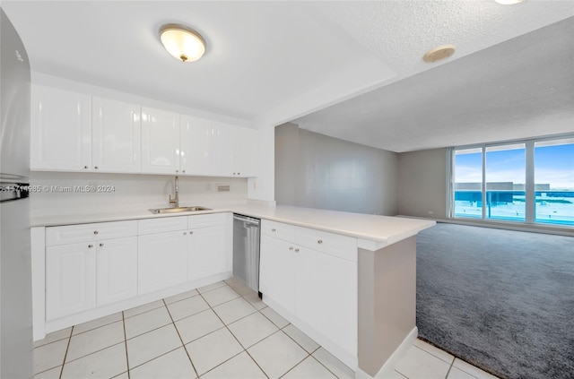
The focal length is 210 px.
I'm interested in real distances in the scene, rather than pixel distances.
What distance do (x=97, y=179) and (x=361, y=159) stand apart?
19.5ft

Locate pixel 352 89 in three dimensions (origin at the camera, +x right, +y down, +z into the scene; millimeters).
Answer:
(644, -982, 2014)

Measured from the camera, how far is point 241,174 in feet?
10.4

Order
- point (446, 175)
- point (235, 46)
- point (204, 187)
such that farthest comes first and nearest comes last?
point (446, 175) → point (204, 187) → point (235, 46)

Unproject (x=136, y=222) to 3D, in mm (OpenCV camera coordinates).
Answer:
(-1515, 335, 2078)

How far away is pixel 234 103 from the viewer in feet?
9.30

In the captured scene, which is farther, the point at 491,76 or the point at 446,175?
the point at 446,175

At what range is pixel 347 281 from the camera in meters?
1.36

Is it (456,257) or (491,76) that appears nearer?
(491,76)

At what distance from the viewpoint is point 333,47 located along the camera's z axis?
5.61 ft

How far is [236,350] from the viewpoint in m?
1.53

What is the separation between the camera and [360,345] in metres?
1.30

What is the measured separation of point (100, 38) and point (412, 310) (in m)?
3.25

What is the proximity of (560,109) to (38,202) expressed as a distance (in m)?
7.20

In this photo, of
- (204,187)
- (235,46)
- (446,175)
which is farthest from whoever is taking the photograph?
(446,175)

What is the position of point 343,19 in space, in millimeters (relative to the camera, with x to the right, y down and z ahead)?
(334, -999, 1208)

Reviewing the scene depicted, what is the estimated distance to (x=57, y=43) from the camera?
1.65m

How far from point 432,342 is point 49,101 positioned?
150 inches

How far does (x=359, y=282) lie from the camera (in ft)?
4.26

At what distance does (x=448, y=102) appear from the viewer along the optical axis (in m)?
3.05

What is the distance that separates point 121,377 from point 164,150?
2.07 metres

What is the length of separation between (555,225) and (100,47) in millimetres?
9320

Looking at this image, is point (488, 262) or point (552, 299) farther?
point (488, 262)
